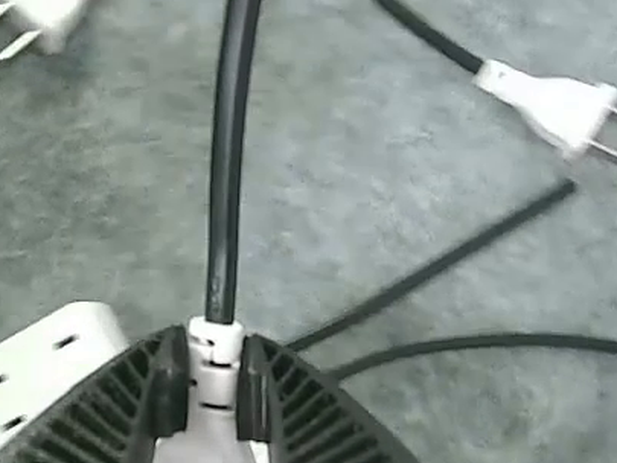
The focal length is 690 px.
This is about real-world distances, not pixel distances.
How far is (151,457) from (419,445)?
0.401 ft

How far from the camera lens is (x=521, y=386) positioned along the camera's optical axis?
219 millimetres

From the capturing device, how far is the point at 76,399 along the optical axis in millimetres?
103

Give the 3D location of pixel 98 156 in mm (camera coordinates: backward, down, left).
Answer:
(-219, -25, 68)

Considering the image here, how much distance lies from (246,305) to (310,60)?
85mm

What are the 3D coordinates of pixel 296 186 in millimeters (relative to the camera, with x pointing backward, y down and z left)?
(-223, -15, 4)

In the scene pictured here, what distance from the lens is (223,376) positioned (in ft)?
0.411

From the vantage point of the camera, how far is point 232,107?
0.394 feet

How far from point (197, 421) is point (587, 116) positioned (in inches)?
6.67

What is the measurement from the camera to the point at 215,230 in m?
0.125

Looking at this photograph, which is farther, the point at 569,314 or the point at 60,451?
the point at 569,314

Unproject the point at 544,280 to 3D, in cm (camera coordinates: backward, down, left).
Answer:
(-22.6, 1.6, -7.4)

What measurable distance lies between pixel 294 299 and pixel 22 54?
12.2 cm

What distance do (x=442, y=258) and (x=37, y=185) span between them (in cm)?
13.2

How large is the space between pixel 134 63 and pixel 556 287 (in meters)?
0.154

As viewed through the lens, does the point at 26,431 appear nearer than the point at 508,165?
Yes

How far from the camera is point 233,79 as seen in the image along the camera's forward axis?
0.119 m

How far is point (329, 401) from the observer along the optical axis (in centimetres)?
11.2

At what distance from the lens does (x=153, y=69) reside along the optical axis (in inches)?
8.92

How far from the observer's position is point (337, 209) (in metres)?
0.223

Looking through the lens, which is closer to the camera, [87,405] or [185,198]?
[87,405]
